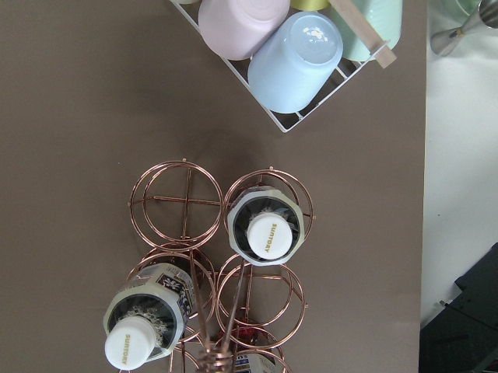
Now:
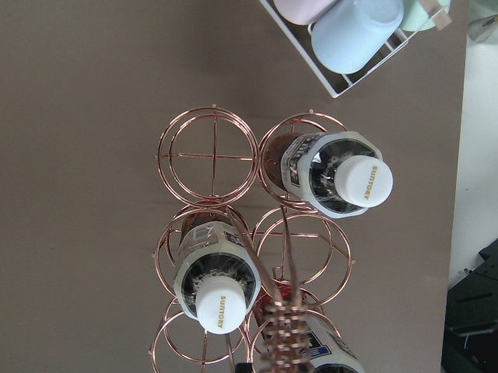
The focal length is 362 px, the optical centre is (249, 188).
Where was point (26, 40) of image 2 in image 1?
[3, 70]
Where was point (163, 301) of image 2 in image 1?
hidden
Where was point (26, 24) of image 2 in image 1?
[3, 54]
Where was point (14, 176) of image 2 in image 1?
out of view
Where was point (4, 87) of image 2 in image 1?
out of view
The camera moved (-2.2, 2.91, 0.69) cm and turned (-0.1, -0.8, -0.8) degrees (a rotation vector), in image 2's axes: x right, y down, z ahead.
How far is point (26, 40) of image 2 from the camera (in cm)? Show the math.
Same point in image 1: (3, 70)
Lens distortion: small
Without the rotation = (3, 70) rotated by (0.1, 0.8, 0.8) degrees = (12, 67)
Shift in y = 67 - 40 = 27 px
Pixels from centre = 67 - 188 = -121 px
Depth = (focal length × move down - pixels from centre × move ahead) / shift = (362 × 2.91 - (-121) × 0.69) / 27 = (1053.42 - (-83.49)) / 27 = 1136.91 / 27 = 42.1 cm
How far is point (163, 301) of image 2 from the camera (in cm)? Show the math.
Same point in image 1: hidden, so can't triangulate
Estimated depth ≈ 44.6 cm
